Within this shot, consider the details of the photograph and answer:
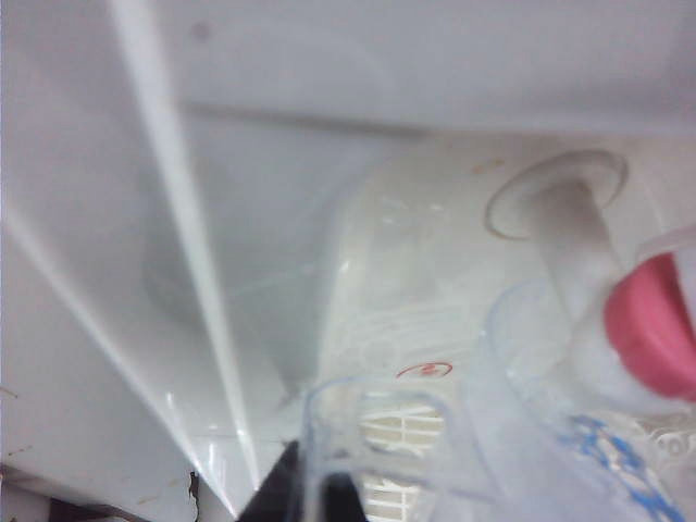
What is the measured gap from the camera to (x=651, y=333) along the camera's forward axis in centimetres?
7.6

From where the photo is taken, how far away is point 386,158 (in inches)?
4.20

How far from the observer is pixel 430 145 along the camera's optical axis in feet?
0.345

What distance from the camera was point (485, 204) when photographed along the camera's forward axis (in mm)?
116

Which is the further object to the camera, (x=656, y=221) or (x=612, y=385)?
(x=656, y=221)

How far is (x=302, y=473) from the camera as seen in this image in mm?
85

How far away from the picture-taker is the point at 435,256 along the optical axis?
123mm

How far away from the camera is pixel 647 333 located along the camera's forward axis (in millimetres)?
76

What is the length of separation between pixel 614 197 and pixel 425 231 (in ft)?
0.148

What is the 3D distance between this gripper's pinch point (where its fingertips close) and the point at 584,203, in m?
0.080

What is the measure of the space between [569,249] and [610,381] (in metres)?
0.031

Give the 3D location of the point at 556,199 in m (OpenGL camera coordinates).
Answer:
(0.045, 0.014, -0.111)

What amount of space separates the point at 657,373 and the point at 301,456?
0.198 feet

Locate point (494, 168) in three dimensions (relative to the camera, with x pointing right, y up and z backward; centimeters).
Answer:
(3.0, 2.1, -10.9)

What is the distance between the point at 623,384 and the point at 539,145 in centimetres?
5.1

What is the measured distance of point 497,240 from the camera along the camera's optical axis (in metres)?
0.123

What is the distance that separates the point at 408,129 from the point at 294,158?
2.5cm

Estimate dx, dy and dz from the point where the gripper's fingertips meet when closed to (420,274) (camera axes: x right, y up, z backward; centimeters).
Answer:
(2.5, 3.5, -3.2)

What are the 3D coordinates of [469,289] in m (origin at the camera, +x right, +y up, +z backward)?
(0.030, -0.007, -0.131)

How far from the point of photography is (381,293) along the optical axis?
0.130 meters
